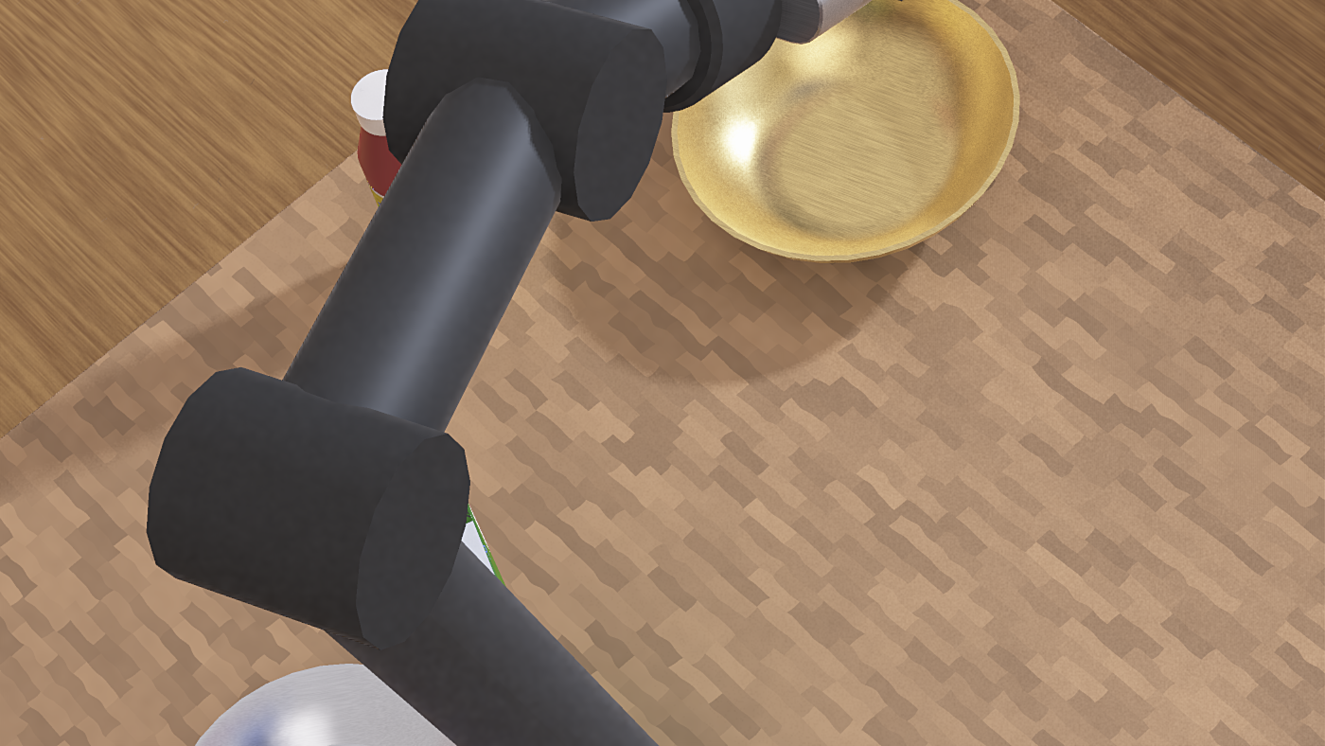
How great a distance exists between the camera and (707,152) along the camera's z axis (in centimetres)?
178.2

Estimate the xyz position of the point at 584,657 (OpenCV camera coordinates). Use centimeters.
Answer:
(-3.7, 13.5, 166.9)

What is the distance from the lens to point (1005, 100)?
1.753 m

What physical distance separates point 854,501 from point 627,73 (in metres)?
0.527

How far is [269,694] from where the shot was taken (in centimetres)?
166.8

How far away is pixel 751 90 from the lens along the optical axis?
1.808 metres

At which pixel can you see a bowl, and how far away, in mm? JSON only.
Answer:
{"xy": [855, 133], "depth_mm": 1798}

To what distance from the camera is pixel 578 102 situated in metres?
1.175

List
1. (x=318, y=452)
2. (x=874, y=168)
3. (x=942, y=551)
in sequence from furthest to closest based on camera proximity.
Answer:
1. (x=874, y=168)
2. (x=942, y=551)
3. (x=318, y=452)

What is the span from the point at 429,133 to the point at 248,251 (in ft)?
2.203

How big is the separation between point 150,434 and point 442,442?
0.738 meters

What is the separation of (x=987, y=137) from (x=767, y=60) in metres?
0.127

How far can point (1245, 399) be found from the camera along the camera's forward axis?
167.9 cm

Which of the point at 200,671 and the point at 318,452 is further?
the point at 200,671

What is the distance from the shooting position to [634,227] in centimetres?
179.7

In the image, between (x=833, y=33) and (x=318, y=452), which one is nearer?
(x=318, y=452)

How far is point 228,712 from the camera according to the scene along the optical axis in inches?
65.57

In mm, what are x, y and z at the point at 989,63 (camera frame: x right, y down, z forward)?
(164, -155, 1769)
